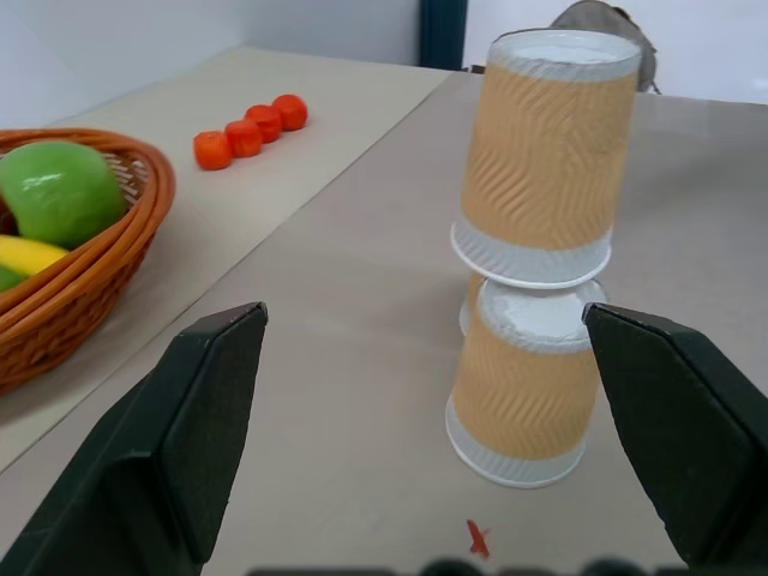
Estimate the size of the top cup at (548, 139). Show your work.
True size ≈ 8.9 cm
Opposite edges: (524, 286), (566, 30)
Size in pixels = sqrt((566 - 524)^2 + (286 - 30)^2) = 259 px
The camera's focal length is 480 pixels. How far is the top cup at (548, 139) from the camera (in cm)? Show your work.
Distance from the camera = focal length * true size / size in pixels = 480 * 8.9 / 259 = 16.5 cm
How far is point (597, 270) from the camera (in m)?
0.179
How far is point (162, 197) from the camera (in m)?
0.293
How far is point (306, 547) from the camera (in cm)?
19.5
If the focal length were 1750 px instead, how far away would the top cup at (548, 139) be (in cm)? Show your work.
Distance from the camera = focal length * true size / size in pixels = 1750 * 8.9 / 259 = 60.1 cm
